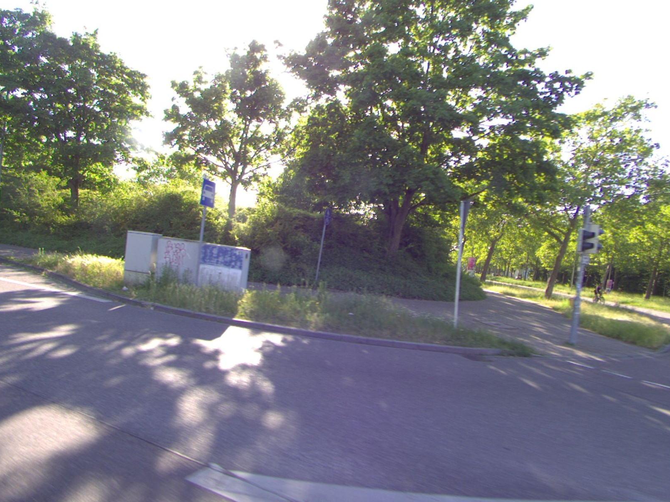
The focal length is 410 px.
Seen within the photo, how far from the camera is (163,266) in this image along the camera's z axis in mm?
10135

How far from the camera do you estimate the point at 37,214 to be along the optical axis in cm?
2021

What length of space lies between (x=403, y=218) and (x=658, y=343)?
9861mm

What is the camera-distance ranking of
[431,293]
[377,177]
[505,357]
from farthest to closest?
[431,293], [377,177], [505,357]

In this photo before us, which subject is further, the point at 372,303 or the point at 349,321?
the point at 372,303

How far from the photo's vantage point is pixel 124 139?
71.9 feet

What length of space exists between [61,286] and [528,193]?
14630 mm

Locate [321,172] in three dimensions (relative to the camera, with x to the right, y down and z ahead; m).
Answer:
(-0.51, -2.84, 15.58)

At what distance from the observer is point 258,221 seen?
16.3 metres

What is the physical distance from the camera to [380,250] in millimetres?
20280

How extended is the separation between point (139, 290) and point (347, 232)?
11005mm

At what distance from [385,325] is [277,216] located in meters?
10.5

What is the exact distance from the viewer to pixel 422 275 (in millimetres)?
19979

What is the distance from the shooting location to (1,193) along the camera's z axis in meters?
24.2

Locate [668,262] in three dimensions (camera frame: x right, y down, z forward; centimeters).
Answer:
(4735, 160, 6029)

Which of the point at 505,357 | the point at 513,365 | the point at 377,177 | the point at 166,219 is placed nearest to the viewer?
the point at 513,365

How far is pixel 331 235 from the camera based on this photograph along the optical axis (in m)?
19.6

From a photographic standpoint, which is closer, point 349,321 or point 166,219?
point 349,321

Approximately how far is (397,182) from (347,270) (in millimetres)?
4481

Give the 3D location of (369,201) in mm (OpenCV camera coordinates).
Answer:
(1293, -1796, 15778)

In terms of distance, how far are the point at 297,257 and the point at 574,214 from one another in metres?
21.9

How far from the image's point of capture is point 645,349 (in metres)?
11.9

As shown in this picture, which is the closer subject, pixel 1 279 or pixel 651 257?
pixel 1 279
